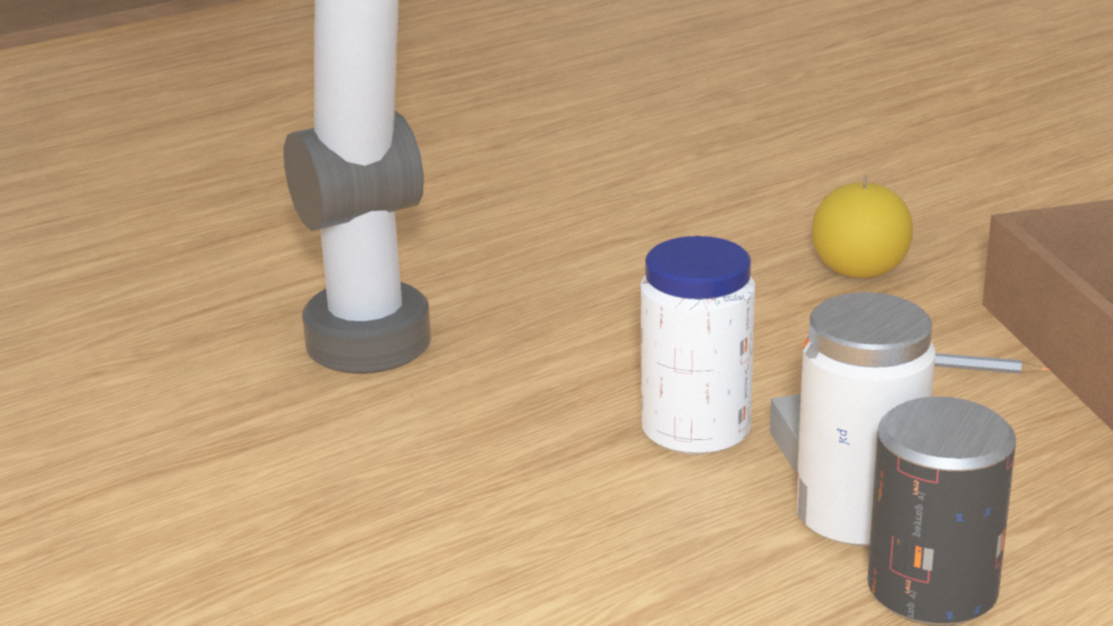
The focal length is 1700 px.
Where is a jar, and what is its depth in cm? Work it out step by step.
Pixel: (696, 344)
Edges: (697, 236), (697, 454)
Apparent size = 454 − 236 = 218 px
Actual size ≈ 14.2 cm
Depth = focal length × actual size ÷ apparent size = 1700 × 14.2 ÷ 218 = 110.7 cm
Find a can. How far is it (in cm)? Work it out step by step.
Pixel: (940, 509)
Edges: (872, 505), (1007, 516)
Apparent size = √((1007 − 872)² + (516 − 505)²) = 135 px
Actual size ≈ 7.3 cm
Depth = focal length × actual size ÷ apparent size = 1700 × 7.3 ÷ 135 = 91.9 cm
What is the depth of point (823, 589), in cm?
98.1
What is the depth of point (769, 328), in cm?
126.9
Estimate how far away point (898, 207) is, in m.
1.308
